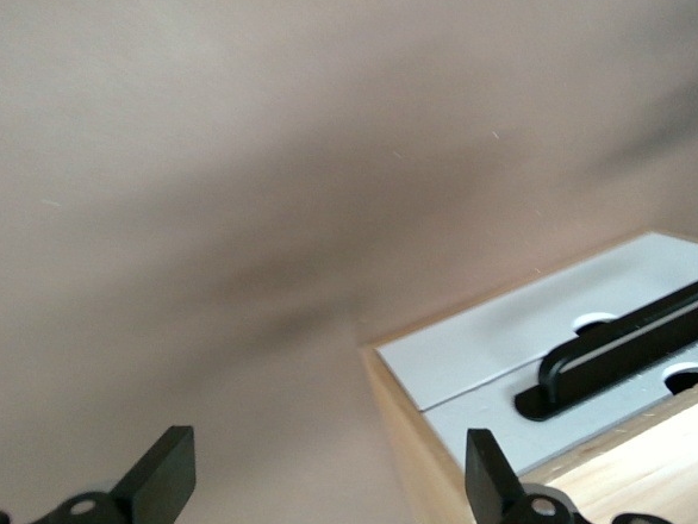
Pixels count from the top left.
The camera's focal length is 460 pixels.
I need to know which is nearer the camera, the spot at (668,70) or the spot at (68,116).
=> Between the spot at (68,116) and the spot at (668,70), the nearer to the camera turns out to be the spot at (68,116).
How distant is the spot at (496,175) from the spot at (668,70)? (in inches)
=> A string stretched from the spot at (668,70) to the spot at (496,175) would measure 8.3 in.
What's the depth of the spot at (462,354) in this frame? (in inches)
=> From the lens, the spot at (462,354) is about 15.2 in away.
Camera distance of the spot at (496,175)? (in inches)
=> The camera depth at the spot at (496,175) is 16.6 in.
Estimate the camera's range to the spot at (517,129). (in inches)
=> Relative to the camera, the spot at (517,129) sits at a depth of 16.3 in.
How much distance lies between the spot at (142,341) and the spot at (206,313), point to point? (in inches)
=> The estimated distance from the spot at (206,313) to the spot at (142,341) is 2.1 in.
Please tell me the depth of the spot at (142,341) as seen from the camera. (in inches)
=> As far as I can tell, the spot at (142,341) is 14.6 in from the camera.
